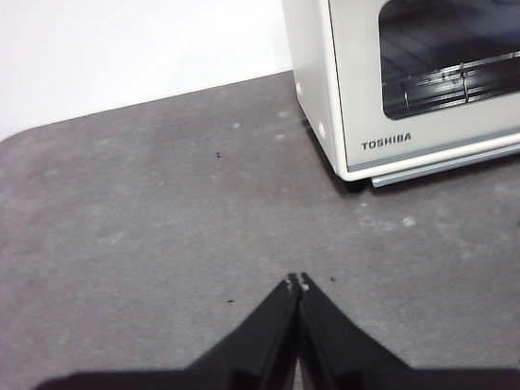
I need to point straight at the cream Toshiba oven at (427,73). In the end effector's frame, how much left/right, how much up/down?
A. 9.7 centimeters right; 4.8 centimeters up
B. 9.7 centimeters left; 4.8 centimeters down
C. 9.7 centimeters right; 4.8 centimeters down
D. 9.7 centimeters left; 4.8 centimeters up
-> A. 9.7 centimeters right; 4.8 centimeters up
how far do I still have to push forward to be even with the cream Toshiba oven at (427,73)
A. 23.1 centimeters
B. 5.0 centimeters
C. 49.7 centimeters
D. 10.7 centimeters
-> A. 23.1 centimeters
